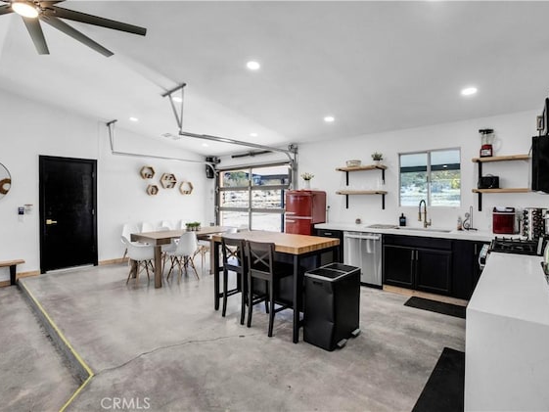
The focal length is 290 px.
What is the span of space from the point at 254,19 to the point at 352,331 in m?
2.99

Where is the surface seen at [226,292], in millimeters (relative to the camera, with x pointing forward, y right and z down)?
(3306, -547, 975)

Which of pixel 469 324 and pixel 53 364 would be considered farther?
pixel 53 364

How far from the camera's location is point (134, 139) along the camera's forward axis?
6379mm

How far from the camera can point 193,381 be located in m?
2.13

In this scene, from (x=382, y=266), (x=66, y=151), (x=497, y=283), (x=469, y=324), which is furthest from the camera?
(x=66, y=151)

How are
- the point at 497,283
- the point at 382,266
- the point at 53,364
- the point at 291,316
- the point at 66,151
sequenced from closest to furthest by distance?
1. the point at 497,283
2. the point at 53,364
3. the point at 291,316
4. the point at 382,266
5. the point at 66,151

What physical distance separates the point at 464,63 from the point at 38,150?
6.43 meters

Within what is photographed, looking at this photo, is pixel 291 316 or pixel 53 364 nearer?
pixel 53 364

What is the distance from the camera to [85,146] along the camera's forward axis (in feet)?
18.6

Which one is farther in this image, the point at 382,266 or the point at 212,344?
the point at 382,266

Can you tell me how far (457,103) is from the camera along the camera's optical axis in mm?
3709

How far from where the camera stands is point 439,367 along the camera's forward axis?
2371mm

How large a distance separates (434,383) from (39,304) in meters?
4.36

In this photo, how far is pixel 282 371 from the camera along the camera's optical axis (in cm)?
228

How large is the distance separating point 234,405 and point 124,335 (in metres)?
1.54

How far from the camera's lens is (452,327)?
311 cm

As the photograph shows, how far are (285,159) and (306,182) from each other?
1.06 metres

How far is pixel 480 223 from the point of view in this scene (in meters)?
4.13

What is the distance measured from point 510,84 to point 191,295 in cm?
450

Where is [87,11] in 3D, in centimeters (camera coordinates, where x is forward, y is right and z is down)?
(275, -180, -187)

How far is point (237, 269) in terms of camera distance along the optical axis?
10.7 feet

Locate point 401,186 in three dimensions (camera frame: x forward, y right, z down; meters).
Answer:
(4.82, 2.04, -0.31)
